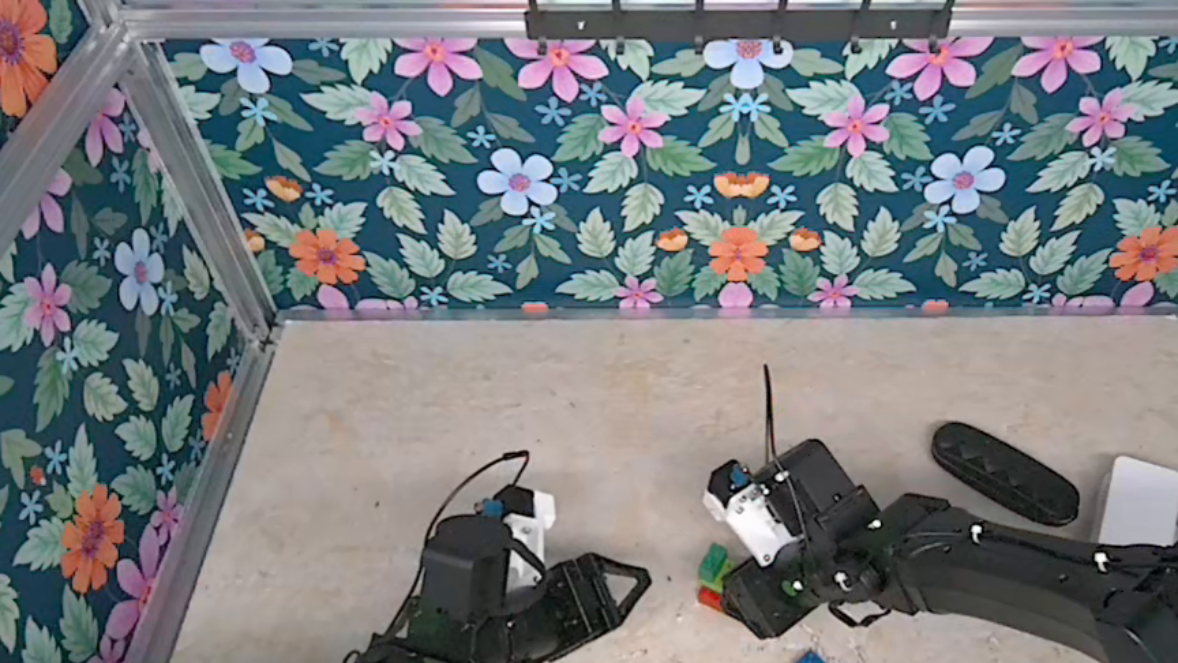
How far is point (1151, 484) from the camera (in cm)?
101.1
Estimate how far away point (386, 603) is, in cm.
98.5
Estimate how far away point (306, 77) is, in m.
1.013
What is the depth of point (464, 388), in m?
1.152
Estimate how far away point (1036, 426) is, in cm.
112.4
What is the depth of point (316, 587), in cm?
99.2
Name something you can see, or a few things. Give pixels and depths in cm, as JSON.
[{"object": "black oval remote", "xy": [971, 454], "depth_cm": 105.8}, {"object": "black hook rail", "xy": [856, 23], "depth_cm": 93.2}]
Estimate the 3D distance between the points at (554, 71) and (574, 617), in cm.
55.3
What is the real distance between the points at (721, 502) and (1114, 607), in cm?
39.5
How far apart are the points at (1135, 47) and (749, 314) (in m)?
0.515
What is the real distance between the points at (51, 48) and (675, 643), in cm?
77.8
